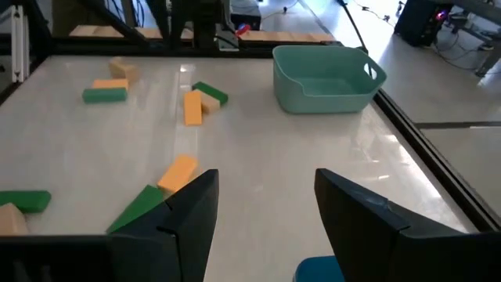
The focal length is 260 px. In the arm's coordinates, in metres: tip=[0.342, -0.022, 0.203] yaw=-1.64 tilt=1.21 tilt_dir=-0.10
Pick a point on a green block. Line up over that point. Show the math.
Green block: pixel (30, 200)
Spot straight below the gripper: below the picture
Error right in the picture ≈ -0.259 m
Error up in the picture ≈ 0.106 m
Picture right, in the arm's axes = (cos(yaw), sin(yaw)) = (cos(-1.64), sin(-1.64)) = (-0.069, -0.998)
Picture up, in the arm's axes = (-sin(yaw), cos(yaw)) = (0.998, -0.069)
Move = error right × picture right + error up × picture up = -0.259 × (-0.069, -0.998) + 0.106 × (0.998, -0.069) = (0.124, 0.251) m
Goal = tip + move = (0.342, -0.022) + (0.124, 0.251) = (0.466, 0.229) m
Distance to move = √(0.124² + 0.251²) = 0.280 m
Already lined up (within 0.02 m)? 0.280 ≥ 0.02, so no
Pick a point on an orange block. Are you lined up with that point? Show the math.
Orange block: pixel (176, 177)
Spot straight below the gripper: below the picture
Error right in the picture ≈ -0.095 m
Error up in the picture ≈ 0.153 m
Picture right, in the arm's axes = (cos(yaw), sin(yaw)) = (cos(-1.64), sin(-1.64)) = (-0.069, -0.998)
Picture up, in the arm's axes = (-sin(yaw), cos(yaw)) = (0.998, -0.069)
Move = error right × picture right + error up × picture up = -0.095 × (-0.069, -0.998) + 0.153 × (0.998, -0.069) = (0.159, 0.084) m
Goal = tip + move = (0.342, -0.022) + (0.159, 0.084) = (0.501, 0.062) m
Distance to move = √(0.159² + 0.084²) = 0.180 m
Lined up (within 0.02 m)? 0.180 ≥ 0.02, so no
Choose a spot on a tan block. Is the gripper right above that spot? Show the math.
Tan block: pixel (12, 222)
Spot straight below the gripper: below the picture
Error right in the picture ≈ -0.248 m
Error up in the picture ≈ 0.071 m
Picture right, in the arm's axes = (cos(yaw), sin(yaw)) = (cos(-1.64), sin(-1.64)) = (-0.069, -0.998)
Picture up, in the arm's axes = (-sin(yaw), cos(yaw)) = (0.998, -0.069)
Move = error right × picture right + error up × picture up = -0.248 × (-0.069, -0.998) + 0.071 × (0.998, -0.069) = (0.088, 0.243) m
Goal = tip + move = (0.342, -0.022) + (0.088, 0.243) = (0.430, 0.221) m
Distance to move = √(0.088² + 0.243²) = 0.258 m
Lined up (within 0.02 m)? 0.258 ≥ 0.02, so no
